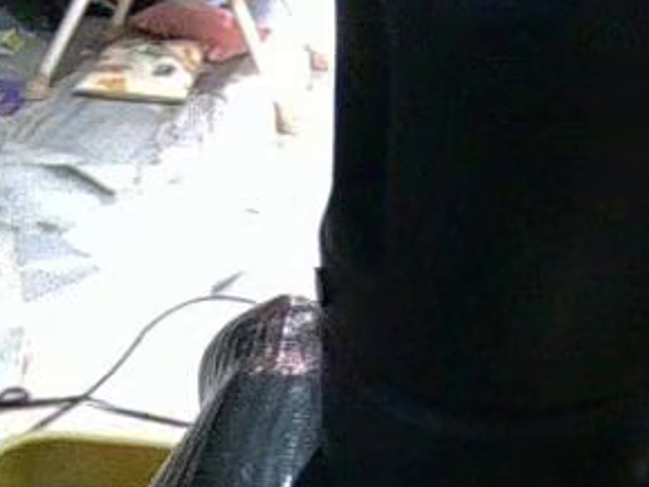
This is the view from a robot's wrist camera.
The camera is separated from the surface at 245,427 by 68 millimeters.
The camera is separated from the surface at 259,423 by 68 millimeters.
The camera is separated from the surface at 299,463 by 64 millimeters.
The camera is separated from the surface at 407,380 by 57 millimeters.
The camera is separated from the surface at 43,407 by 1248 millimeters.
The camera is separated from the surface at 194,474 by 65 millimeters.
